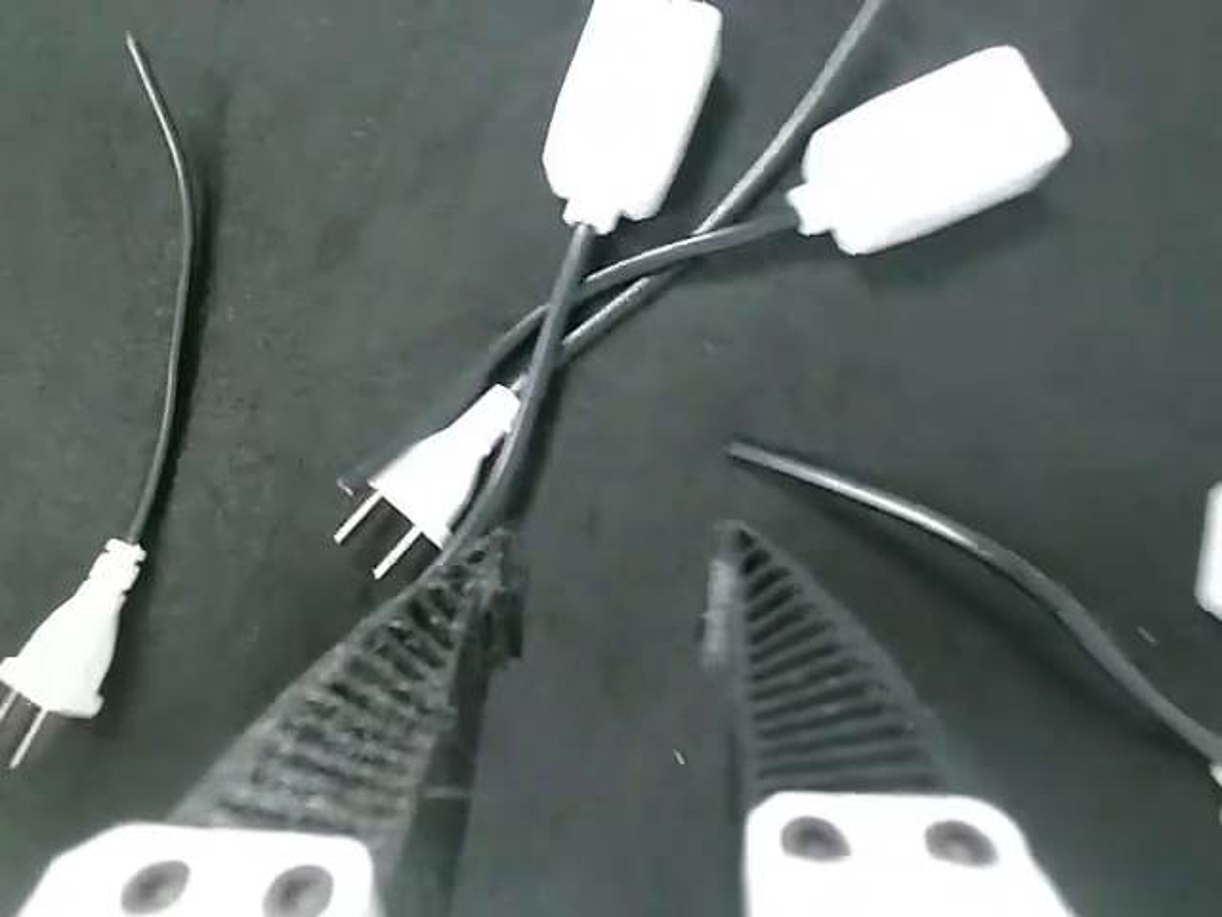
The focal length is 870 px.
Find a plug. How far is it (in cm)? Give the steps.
Location: (430, 478)
Opposite edges: (400, 455), (468, 500)
Apparent size = √((468 − 400)² + (500 − 455)²) = 82 px
True size ≈ 2.0 cm
Depth = focal length × true size ÷ apparent size = 870 × 2.0 ÷ 82 = 21.2 cm
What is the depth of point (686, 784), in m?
0.193
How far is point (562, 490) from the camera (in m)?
0.206
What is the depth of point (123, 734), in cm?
20.7
